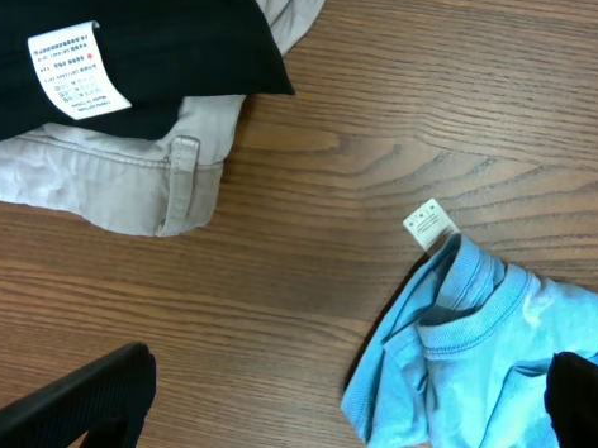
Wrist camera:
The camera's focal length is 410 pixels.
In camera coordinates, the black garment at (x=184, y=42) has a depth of 6 inches.
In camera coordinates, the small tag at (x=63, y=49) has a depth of 6 inches.
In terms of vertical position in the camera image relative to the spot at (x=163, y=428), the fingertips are further up.
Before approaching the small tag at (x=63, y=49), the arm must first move 4 inches left and 2 inches up.
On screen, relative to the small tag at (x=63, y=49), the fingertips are lower.
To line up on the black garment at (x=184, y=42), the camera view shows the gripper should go up.
